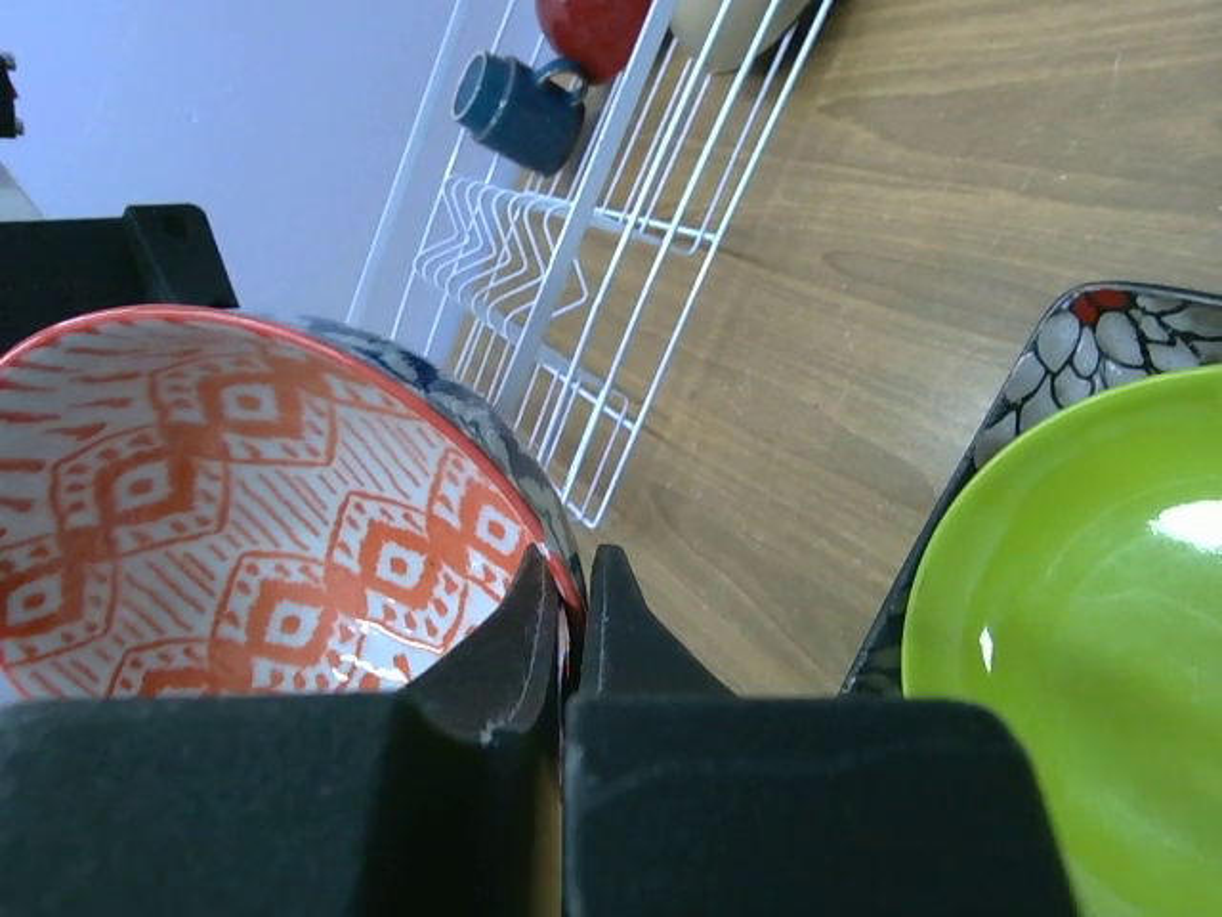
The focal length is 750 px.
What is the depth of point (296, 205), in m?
0.654
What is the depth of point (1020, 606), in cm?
21.1
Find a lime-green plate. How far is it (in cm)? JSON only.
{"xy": [1066, 600], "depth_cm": 20.3}
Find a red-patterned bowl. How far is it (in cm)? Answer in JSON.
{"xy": [239, 514], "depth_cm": 16.7}
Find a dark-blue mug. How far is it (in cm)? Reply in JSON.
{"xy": [524, 115], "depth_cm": 52.5}
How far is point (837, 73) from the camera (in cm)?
38.3
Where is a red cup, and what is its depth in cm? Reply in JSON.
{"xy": [596, 33], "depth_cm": 50.3}
